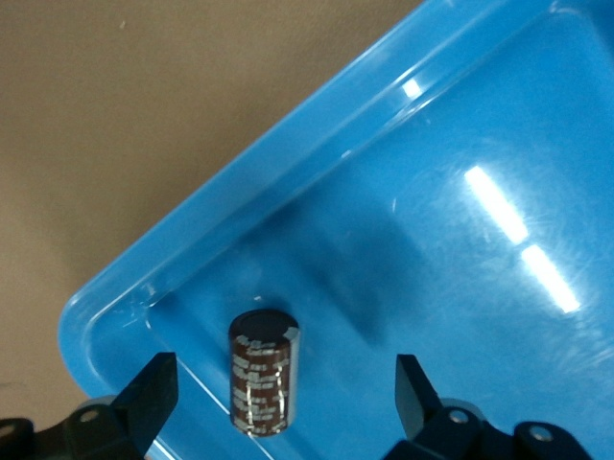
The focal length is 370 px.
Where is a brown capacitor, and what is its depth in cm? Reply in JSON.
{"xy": [262, 371], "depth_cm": 14.6}
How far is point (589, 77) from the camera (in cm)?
12.3
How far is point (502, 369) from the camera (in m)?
0.163
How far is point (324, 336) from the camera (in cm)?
16.9
